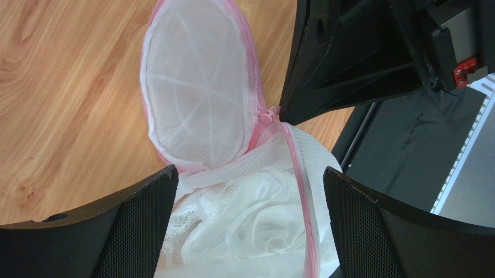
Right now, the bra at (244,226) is 4 inches from the gripper tips.
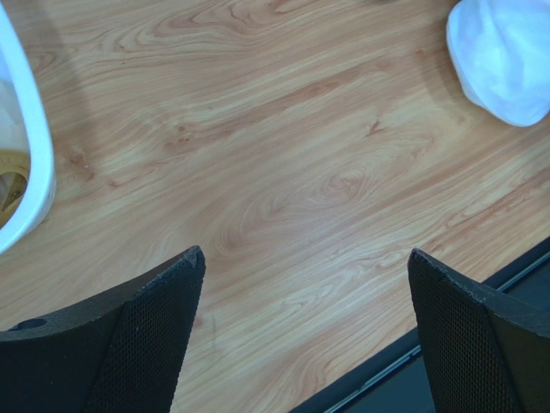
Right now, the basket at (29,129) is 8 inches from the gripper tips.
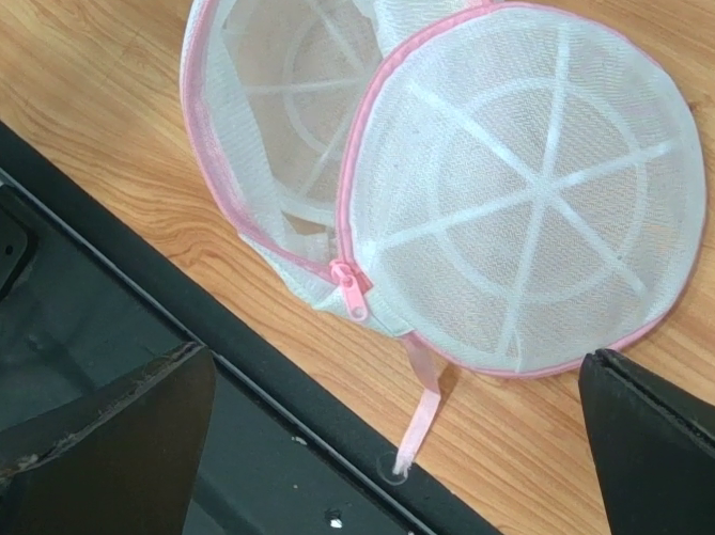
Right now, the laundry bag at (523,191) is 6 inches from the gripper tips.
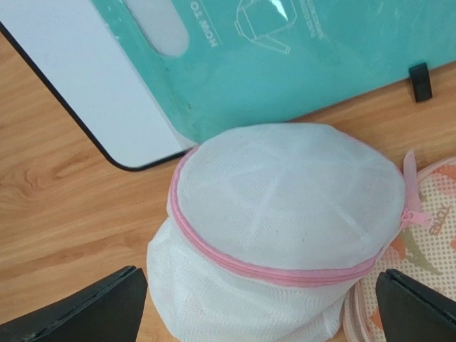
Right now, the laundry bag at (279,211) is 4 inches from the gripper tips.
